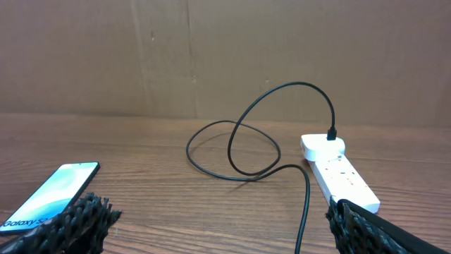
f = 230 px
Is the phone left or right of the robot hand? left
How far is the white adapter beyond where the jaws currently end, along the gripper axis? 21 centimetres
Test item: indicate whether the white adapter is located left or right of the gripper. right
